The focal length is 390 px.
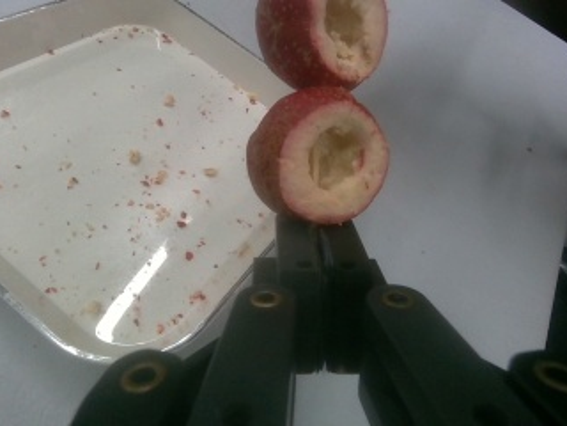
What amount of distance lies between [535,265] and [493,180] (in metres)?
0.055

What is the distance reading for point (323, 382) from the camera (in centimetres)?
13.9

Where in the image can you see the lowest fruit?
[319,155]

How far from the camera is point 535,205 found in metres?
0.234

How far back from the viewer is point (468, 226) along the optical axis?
20.6 cm

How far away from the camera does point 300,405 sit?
13.2cm

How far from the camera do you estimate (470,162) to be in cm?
23.5

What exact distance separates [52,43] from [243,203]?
0.391 ft

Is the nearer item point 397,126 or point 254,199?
point 254,199

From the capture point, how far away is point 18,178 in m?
0.140

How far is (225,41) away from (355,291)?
16.5 centimetres

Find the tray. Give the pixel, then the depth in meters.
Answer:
(31,134), 0.151 meters

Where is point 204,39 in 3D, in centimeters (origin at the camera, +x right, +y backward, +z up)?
(-4.2, -20.2, 9.2)

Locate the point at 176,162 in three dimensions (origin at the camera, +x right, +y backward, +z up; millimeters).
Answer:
(-46, -165, 22)

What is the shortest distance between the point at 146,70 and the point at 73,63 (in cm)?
3.3

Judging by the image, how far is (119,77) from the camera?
18.2 centimetres

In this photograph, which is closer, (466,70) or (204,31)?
(204,31)

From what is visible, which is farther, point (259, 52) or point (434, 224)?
point (259, 52)

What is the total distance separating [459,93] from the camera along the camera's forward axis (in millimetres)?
274
